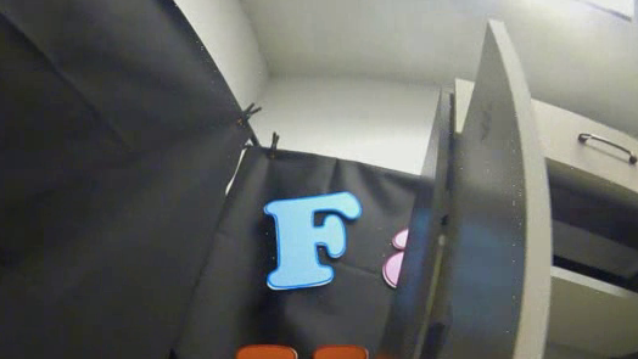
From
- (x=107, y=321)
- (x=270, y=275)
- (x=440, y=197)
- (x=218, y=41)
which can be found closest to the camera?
(x=440, y=197)

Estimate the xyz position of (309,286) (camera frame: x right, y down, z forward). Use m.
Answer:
(-0.022, 0.329, 1.041)

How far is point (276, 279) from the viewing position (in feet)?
3.44

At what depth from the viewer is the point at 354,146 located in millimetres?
2278

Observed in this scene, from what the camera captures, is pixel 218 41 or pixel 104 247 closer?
pixel 104 247

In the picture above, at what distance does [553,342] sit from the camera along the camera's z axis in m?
0.54

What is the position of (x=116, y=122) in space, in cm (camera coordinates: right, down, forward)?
(-33.3, -13.0, 61.1)

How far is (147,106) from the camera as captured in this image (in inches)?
27.86

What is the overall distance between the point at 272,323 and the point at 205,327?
0.18 meters

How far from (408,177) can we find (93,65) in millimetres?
1069

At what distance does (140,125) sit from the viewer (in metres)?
0.69

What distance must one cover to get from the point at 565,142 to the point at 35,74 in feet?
2.33

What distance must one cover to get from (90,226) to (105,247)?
62 mm

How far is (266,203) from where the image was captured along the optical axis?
1249mm

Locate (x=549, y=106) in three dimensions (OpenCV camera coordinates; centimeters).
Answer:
(36.4, -15.9, 53.4)

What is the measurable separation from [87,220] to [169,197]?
278mm

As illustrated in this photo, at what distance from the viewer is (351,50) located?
245.9cm

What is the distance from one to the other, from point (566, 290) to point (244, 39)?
2.26 meters

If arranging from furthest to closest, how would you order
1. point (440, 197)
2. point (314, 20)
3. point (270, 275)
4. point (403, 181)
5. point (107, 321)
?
point (314, 20) > point (403, 181) > point (270, 275) > point (107, 321) > point (440, 197)

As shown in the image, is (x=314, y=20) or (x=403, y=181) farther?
(x=314, y=20)

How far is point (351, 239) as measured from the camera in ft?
3.83

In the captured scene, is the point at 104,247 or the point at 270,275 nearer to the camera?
the point at 104,247

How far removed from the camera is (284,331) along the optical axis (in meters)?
0.95
